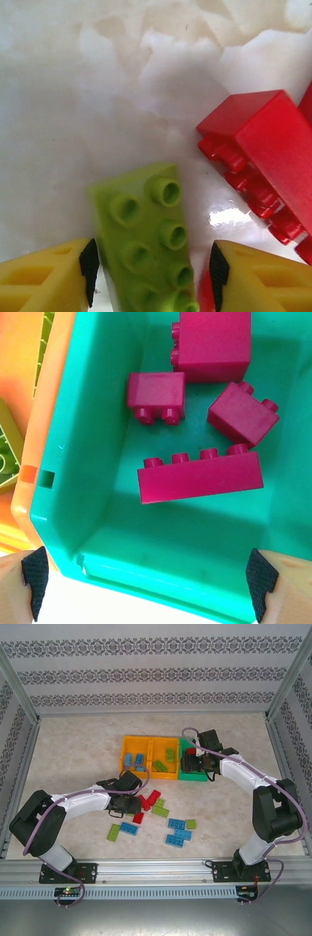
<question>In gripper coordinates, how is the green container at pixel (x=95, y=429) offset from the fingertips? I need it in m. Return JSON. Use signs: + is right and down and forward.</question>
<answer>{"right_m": -0.024, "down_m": -0.028, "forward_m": 0.058}</answer>
